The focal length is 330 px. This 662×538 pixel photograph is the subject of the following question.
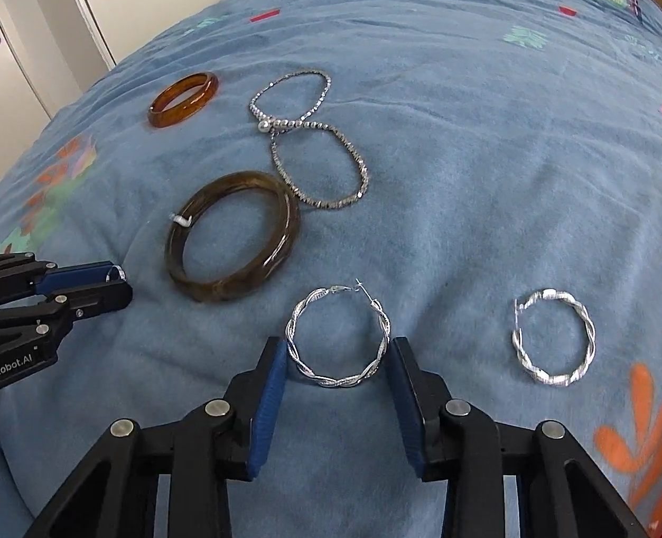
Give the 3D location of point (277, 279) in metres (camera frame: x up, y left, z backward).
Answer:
(-0.004, 0.023, -0.137)

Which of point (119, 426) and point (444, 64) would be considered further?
point (444, 64)

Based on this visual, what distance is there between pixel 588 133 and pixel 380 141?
14.8cm

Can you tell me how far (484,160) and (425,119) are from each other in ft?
0.150

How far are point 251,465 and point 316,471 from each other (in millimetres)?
38

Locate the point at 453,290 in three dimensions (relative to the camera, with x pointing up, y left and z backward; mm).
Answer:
(-8, -47, -118)

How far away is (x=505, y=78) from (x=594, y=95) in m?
0.091

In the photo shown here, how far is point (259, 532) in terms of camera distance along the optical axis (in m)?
0.086

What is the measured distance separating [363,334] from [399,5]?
428mm

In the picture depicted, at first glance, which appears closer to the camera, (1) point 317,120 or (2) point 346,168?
(2) point 346,168

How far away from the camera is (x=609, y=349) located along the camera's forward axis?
0.092 meters

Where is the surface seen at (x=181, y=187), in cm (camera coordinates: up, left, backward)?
(5.1, 9.5, -18.7)

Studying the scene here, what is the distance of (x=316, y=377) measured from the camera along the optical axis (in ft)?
0.367

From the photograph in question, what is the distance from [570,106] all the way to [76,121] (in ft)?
1.997

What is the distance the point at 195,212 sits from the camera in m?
0.170

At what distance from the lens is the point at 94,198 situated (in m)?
0.208

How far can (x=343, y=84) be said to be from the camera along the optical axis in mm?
207

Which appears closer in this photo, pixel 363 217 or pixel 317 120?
pixel 363 217

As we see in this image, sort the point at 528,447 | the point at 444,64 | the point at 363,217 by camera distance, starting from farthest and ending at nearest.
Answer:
1. the point at 444,64
2. the point at 363,217
3. the point at 528,447

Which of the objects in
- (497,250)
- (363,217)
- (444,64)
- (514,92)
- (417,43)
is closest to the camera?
(497,250)

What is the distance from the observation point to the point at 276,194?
161mm

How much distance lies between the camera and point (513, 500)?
0.075m

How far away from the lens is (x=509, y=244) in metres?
0.123
